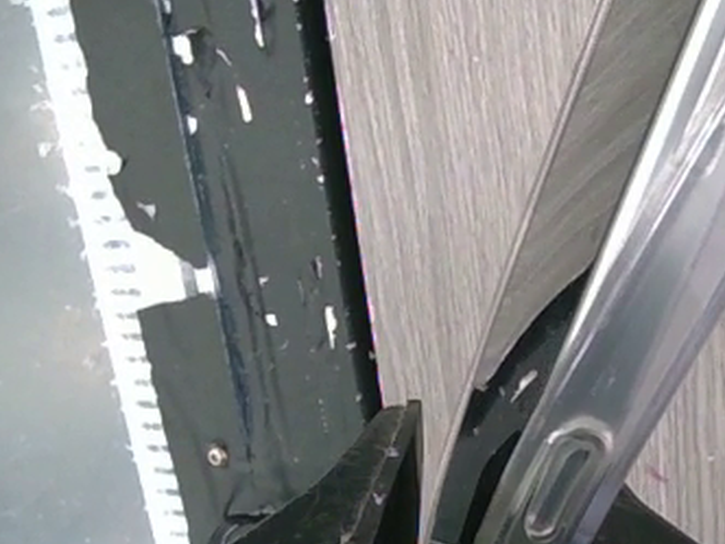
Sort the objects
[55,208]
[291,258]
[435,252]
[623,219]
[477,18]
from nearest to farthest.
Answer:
[623,219], [477,18], [435,252], [291,258], [55,208]

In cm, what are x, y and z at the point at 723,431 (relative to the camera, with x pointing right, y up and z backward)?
(13.2, -5.8, -32.9)

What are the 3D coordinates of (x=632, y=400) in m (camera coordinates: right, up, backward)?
(0.025, -0.012, -0.083)

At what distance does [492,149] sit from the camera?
346mm

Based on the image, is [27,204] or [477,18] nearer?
[477,18]

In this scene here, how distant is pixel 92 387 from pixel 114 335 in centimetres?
3.3

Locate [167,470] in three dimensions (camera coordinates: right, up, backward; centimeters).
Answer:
(-9.0, -9.5, -45.8)

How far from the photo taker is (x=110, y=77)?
0.414m

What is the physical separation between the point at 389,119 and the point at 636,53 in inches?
11.41

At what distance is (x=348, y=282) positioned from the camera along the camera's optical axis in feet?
1.284

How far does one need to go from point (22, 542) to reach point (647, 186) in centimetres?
50.8

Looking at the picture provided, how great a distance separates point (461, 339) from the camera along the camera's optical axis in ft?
1.215

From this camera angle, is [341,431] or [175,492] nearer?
[341,431]

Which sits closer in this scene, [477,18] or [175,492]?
[477,18]

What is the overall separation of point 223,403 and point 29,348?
0.360ft

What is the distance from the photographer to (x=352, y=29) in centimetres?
36.1

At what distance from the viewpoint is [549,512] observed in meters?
0.088

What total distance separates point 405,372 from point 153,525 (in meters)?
0.167

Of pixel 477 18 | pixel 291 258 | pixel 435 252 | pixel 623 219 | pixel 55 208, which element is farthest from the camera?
pixel 55 208

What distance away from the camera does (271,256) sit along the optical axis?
402 mm

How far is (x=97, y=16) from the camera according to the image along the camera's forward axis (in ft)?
1.342

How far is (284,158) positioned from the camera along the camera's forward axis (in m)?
0.388

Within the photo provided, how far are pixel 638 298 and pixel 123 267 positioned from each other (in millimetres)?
381
